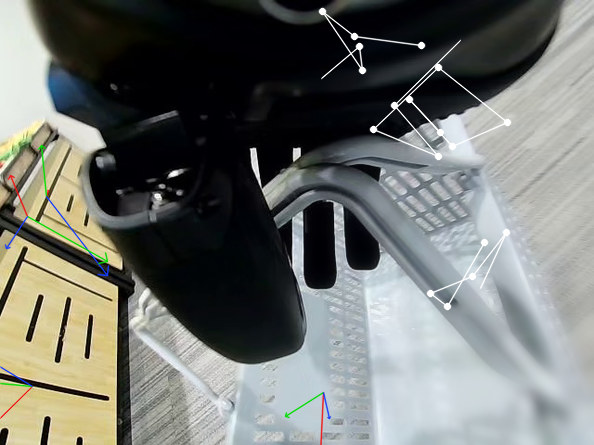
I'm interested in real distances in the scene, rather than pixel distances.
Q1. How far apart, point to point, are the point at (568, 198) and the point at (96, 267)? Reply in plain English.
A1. approx 168.0 cm

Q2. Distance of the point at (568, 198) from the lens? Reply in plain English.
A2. Somewhere near 63.8 cm.

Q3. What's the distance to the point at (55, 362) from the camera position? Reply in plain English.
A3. Looks like 83.8 cm.

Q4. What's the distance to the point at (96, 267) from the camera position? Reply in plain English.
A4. Depth: 127.2 cm.

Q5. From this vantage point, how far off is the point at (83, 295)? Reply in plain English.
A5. I'd estimate 111.4 cm.

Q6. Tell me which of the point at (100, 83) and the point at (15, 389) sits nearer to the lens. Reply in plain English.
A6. Should be the point at (100, 83).

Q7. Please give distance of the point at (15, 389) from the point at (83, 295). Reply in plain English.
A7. Approximately 45.1 cm.

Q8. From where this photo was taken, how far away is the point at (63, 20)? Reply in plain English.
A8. The depth is 4.3 cm.

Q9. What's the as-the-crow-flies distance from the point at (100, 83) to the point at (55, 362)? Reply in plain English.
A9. That's roughly 112.8 cm.

